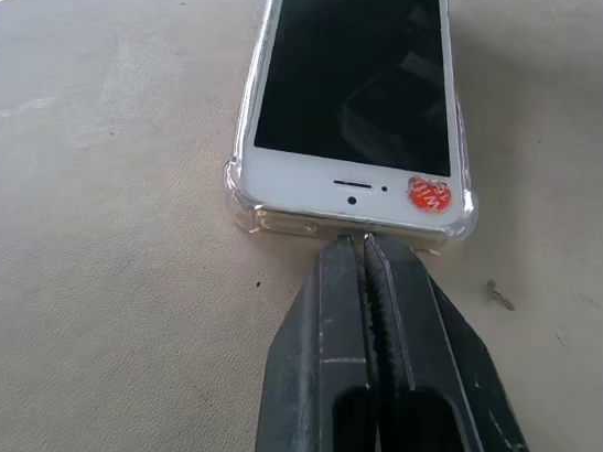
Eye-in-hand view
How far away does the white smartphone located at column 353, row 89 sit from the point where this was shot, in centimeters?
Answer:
12.2
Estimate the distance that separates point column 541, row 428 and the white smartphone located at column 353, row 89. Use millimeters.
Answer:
96
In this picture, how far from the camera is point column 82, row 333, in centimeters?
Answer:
9.2
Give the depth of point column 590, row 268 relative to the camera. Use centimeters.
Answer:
11.4
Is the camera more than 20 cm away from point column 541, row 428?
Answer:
nope
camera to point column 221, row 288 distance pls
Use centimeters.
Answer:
10.1
